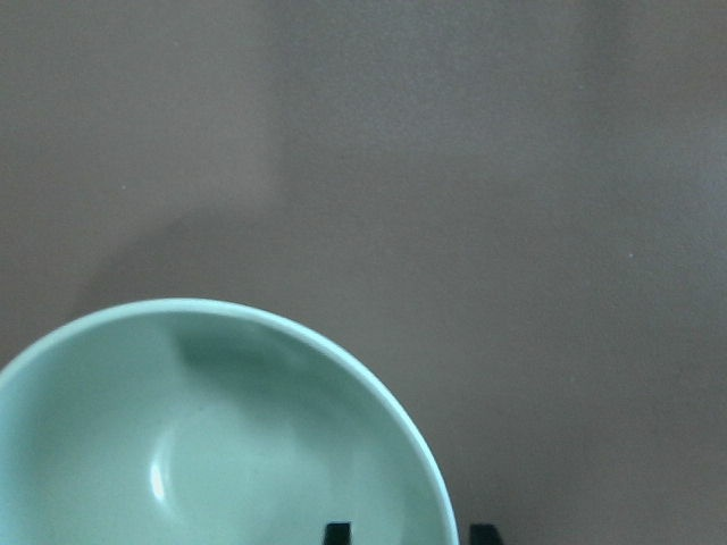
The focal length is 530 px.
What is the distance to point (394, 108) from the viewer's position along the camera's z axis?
0.177 meters

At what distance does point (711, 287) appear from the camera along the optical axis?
0.570ft

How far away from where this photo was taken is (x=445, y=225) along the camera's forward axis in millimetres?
179

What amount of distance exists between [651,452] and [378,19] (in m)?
0.173

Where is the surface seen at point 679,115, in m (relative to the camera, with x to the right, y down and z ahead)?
(0.103, -0.051, 0.171)

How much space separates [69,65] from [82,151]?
3.0 cm

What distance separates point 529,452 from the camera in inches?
7.17

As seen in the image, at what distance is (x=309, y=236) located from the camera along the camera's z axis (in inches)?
7.17

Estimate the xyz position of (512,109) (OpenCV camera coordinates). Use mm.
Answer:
(49, -54, 174)

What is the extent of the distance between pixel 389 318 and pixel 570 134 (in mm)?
86

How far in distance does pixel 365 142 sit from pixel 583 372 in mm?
108

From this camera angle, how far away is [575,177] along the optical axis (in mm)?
175

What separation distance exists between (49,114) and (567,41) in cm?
18.0

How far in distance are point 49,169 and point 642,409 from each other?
22.3cm

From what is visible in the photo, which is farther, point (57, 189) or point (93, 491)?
point (57, 189)

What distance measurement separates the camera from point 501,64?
0.174 m

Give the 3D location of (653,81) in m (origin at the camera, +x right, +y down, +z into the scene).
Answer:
(0.094, -0.062, 0.171)

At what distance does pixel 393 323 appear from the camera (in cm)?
18.2

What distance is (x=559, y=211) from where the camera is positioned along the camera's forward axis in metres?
0.176
